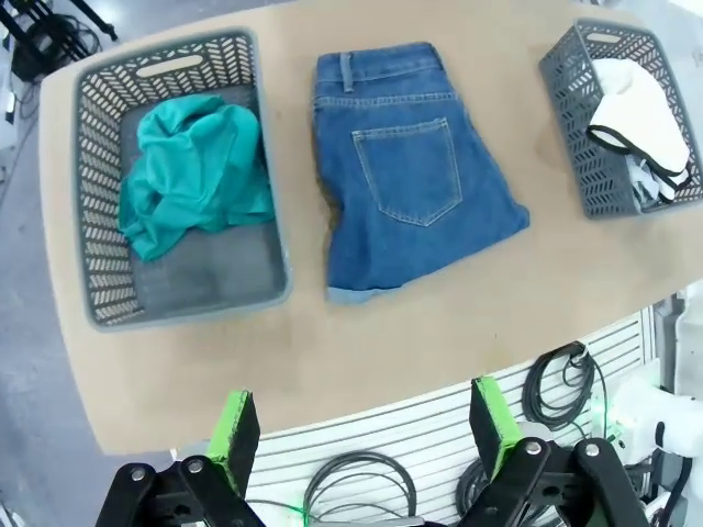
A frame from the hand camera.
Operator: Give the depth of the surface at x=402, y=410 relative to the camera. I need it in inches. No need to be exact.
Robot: 26 inches.
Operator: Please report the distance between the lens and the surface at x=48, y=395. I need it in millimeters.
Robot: 1208 millimeters.
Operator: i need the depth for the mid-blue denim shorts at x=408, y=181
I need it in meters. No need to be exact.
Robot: 0.49 meters.
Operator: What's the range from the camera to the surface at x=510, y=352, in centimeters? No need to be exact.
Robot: 52 centimeters.
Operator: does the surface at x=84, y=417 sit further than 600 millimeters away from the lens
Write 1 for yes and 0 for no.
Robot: 1
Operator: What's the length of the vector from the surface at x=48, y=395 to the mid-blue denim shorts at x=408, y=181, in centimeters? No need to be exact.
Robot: 161 centimeters.
